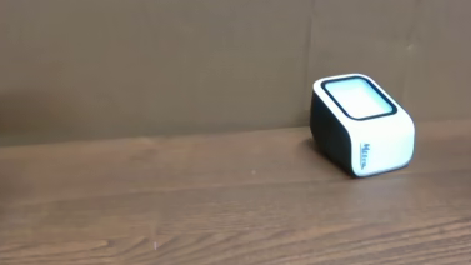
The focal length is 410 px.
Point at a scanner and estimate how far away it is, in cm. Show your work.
Location: (364, 123)
Edge pixels: (310, 125), (414, 125)
Size in the image = 414 - 310 = 104 px
Physical size ≈ 12.5 cm
Distance = focal length × physical size / size in the image = 410 × 12.5 / 104 = 49.3 cm
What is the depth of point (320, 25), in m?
0.560
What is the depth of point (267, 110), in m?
0.622
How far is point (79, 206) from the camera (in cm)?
46.0
